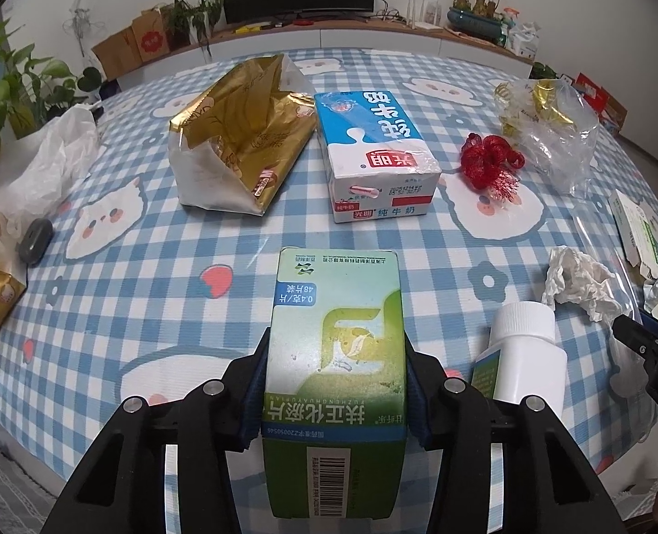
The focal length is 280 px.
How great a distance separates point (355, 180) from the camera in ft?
0.489

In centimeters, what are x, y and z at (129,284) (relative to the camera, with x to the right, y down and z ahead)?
(-14.0, 1.2, 16.1)

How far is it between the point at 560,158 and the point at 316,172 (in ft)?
0.714

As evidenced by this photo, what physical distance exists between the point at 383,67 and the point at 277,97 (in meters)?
0.204

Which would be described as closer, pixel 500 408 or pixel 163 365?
pixel 500 408

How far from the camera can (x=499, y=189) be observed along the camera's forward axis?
18.6cm

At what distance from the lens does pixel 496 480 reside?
9.7cm

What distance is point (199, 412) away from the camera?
0.208 ft

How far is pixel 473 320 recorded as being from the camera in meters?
0.145

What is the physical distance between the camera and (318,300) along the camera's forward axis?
102 mm

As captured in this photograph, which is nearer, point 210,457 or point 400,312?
point 210,457

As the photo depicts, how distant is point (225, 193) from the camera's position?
0.160 meters

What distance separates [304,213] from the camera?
18.6 centimetres

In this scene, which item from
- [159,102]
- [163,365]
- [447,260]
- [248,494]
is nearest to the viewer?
[248,494]

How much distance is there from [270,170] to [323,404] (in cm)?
16.1

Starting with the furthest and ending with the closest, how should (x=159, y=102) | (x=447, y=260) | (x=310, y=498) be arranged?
(x=159, y=102) > (x=447, y=260) > (x=310, y=498)

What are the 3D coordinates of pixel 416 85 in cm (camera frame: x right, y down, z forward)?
(11.3, -23.6, 29.8)

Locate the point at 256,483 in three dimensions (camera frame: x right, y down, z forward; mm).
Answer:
(-36, 107, 105)

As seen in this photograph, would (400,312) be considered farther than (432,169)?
No

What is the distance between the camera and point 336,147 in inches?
6.27

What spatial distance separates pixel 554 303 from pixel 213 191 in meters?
0.230

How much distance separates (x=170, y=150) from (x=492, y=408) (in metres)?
0.193

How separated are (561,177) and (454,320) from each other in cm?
18.4
